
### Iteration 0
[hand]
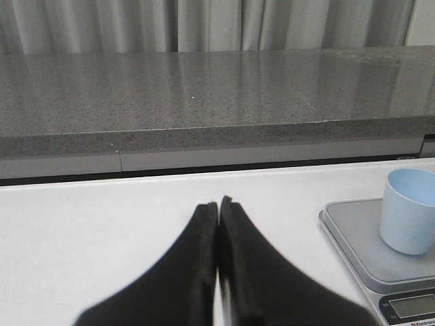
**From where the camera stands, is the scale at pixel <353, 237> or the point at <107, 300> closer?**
The point at <107, 300>

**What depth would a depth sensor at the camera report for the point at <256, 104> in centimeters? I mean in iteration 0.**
68.0 cm


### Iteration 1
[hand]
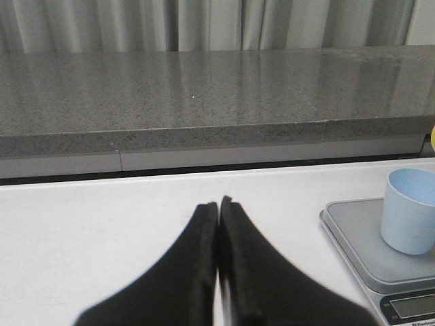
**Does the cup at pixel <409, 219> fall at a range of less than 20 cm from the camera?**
No

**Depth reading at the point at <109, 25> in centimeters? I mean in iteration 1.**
107.8 cm

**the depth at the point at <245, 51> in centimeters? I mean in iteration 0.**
114.7 cm

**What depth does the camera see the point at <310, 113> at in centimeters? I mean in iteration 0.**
63.8 cm

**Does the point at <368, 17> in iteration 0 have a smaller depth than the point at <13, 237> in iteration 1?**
No

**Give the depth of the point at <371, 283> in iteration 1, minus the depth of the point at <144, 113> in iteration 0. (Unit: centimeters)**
-26.3 cm

